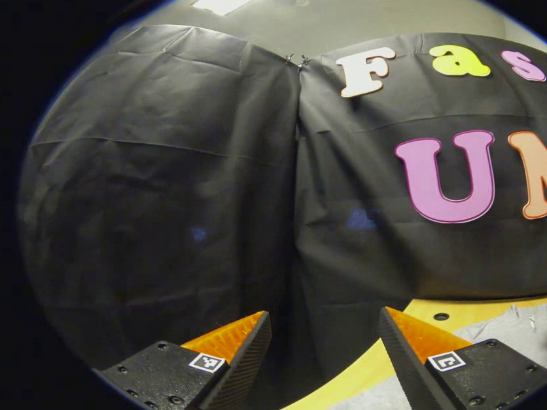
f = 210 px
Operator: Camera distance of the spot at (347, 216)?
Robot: 27.6 in or so.
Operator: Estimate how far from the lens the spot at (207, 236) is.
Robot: Its depth is about 18.4 in.
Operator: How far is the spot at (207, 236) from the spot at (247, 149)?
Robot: roughly 11.6 in
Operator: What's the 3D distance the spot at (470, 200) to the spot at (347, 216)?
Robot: I get 16.8 in.
